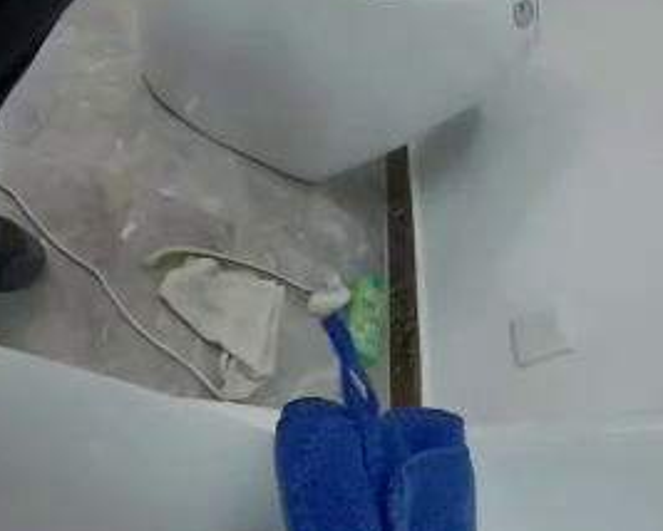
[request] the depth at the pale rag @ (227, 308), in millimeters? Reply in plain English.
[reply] The pale rag @ (227, 308) has a depth from the camera of 653 millimeters.
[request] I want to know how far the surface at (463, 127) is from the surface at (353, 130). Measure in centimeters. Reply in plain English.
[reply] The vector from the surface at (463, 127) to the surface at (353, 130) has a length of 37.5 centimeters.
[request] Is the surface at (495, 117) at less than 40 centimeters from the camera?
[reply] No.
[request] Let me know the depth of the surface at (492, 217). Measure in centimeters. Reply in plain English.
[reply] The range from the camera to the surface at (492, 217) is 79.1 centimeters.
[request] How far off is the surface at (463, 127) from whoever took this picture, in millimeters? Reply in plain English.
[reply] The z-distance from the camera to the surface at (463, 127) is 1025 millimeters.
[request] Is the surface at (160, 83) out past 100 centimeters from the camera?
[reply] No.
